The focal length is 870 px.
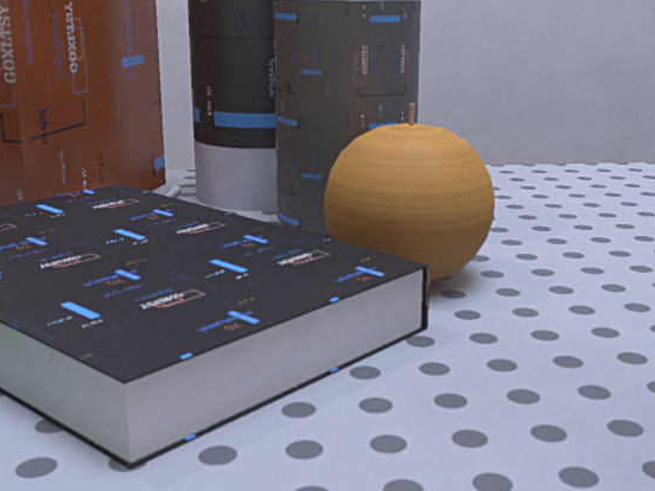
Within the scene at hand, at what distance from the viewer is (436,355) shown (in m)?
0.344

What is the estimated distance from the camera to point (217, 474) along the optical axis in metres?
0.263

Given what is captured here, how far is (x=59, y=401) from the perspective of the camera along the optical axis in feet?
0.954

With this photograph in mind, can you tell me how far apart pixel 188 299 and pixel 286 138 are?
0.187 m

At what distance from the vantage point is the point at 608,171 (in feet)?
2.230

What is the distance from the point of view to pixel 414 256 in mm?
392

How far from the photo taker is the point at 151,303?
1.047 feet

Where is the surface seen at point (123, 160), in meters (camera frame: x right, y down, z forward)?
(-0.129, -0.054, 0.567)

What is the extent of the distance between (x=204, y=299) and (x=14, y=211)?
166 millimetres

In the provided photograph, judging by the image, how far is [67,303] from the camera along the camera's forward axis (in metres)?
0.320

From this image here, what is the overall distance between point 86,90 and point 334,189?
0.190m

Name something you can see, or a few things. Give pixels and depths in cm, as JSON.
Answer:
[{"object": "book", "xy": [141, 310], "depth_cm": 31.2}, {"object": "jar", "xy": [338, 70], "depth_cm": 46.1}]

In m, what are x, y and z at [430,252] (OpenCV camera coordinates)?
(0.046, 0.003, 0.391)

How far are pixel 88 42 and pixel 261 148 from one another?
11.7cm

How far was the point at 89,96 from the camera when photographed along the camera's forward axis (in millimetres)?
520
